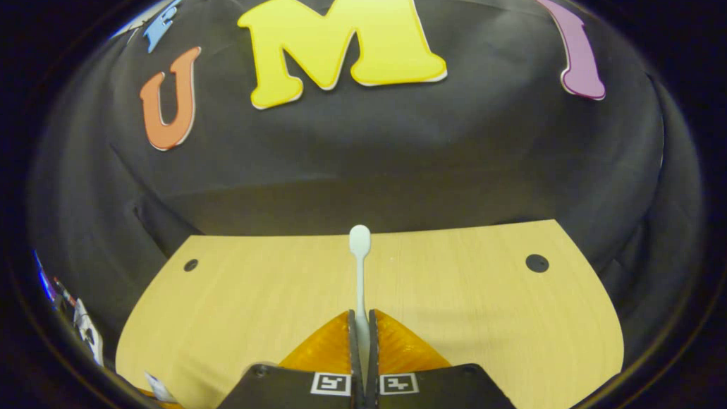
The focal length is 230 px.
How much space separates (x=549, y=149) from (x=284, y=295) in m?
0.603

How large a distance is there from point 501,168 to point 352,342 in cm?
41.5

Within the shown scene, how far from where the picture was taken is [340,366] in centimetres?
7.4

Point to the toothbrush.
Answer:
[359,274]

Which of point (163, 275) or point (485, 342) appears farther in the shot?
point (163, 275)

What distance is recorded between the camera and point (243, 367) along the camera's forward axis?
24.0cm

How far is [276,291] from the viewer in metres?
0.401

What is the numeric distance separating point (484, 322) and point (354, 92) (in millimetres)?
461

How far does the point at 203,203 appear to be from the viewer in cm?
55.1

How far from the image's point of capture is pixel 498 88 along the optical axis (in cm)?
28.7

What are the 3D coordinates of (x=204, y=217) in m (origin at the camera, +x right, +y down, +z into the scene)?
(-0.484, 0.028, 0.592)

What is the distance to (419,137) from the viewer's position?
0.370 meters

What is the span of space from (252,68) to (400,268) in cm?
53.2

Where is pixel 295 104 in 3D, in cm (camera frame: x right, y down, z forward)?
(-12.0, -21.1, 37.9)

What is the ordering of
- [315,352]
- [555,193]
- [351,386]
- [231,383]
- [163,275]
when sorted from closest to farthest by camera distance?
[351,386] < [315,352] < [231,383] < [555,193] < [163,275]

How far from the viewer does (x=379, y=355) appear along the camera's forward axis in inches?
3.29

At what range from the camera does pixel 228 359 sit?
0.253 metres

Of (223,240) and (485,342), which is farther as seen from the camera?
(223,240)
